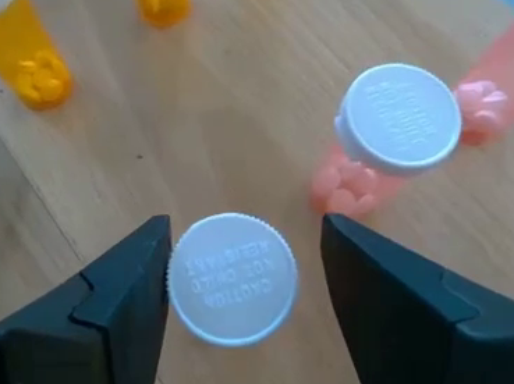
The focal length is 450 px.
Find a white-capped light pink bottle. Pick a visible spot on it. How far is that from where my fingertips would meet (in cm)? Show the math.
Where the fingertips would meet: pixel (255, 231), depth ≈ 10.9 cm
White-capped light pink bottle: pixel (231, 278), depth ≈ 8.9 cm
Forward = object depth − fingertip depth = 8.9 − 10.9 = -2.0 cm
Right of the fingertips ≈ -0.6 cm
Down from the fingertips ≈ 0.6 cm
Distance = √(forward² + right² + down²) = √((-2.0)² + (-0.6)² + 0.6²) = 2.2 cm
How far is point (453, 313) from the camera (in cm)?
6.1
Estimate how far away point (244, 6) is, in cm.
18.8
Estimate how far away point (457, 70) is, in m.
0.174
